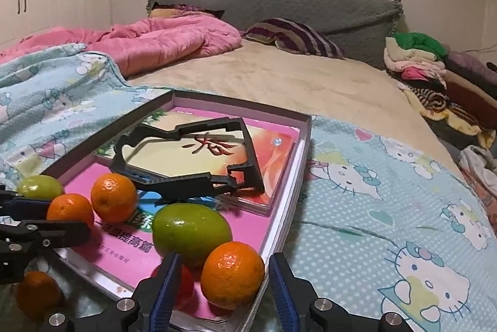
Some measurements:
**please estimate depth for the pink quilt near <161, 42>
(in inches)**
25.5 in.

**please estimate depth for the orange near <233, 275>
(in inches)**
4.6 in.

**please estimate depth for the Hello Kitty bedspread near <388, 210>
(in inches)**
8.4 in.

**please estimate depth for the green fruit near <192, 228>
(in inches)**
5.7 in.

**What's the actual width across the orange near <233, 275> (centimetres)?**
3.2 cm.

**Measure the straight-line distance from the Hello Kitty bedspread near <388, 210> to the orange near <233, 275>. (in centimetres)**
19.3 cm.

